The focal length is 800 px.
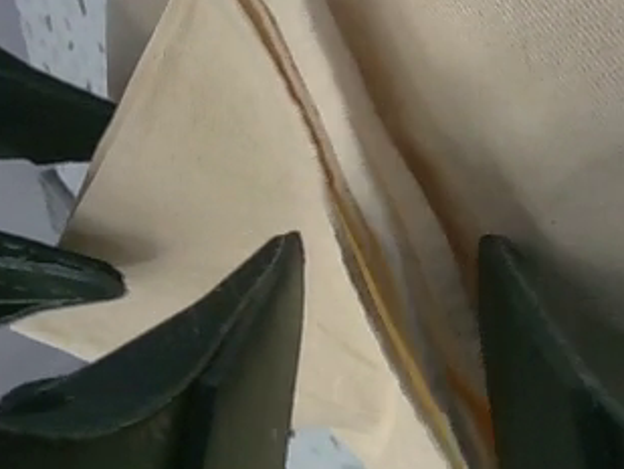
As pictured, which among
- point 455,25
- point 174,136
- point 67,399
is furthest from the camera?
point 174,136

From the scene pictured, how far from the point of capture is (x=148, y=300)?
230 mm

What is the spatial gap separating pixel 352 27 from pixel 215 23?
0.126 feet

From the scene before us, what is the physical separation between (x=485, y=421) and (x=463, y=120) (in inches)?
1.99

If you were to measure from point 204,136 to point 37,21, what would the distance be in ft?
1.766

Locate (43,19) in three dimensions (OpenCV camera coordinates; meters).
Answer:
(-0.215, -0.174, 0.648)

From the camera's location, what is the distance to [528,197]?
0.125 metres

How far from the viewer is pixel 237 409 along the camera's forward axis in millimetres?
106

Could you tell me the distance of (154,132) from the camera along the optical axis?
7.75 inches

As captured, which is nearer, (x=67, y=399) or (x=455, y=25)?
(x=67, y=399)

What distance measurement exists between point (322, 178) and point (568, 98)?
0.170 ft

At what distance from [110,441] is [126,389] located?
0.016 m

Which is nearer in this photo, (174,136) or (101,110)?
(174,136)

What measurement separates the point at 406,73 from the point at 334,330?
97mm

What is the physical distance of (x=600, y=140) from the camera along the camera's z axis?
0.112 meters

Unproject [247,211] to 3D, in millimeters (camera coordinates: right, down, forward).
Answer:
(-16, -6, 202)

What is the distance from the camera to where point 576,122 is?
114 mm

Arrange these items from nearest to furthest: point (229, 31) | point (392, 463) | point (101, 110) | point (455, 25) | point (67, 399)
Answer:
1. point (67, 399)
2. point (455, 25)
3. point (229, 31)
4. point (101, 110)
5. point (392, 463)

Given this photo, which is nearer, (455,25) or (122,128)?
(455,25)

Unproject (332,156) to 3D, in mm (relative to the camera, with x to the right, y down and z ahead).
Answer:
(4, -14, 145)

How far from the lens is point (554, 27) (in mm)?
115

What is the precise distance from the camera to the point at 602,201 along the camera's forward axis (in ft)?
0.373

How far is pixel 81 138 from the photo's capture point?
230 mm
